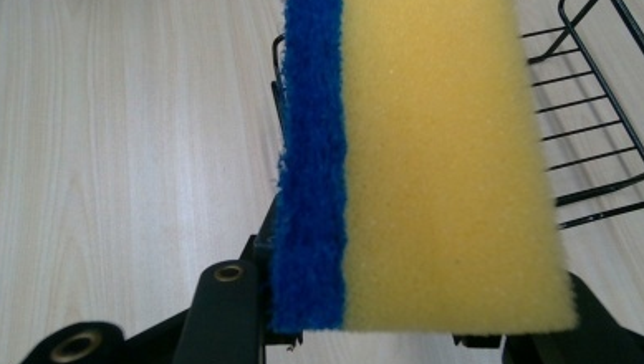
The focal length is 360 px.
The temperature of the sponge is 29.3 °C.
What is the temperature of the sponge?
The temperature of the sponge is 29.3 °C.
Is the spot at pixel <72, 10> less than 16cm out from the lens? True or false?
false
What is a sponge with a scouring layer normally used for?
It is normally used for scrubbing and cleaning dishes or surfaces.
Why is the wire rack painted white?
It is black, not white.
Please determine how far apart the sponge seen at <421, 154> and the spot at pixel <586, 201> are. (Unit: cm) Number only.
22.7
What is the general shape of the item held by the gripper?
A rectangular block
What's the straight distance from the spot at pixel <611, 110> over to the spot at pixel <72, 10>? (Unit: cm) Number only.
41.7
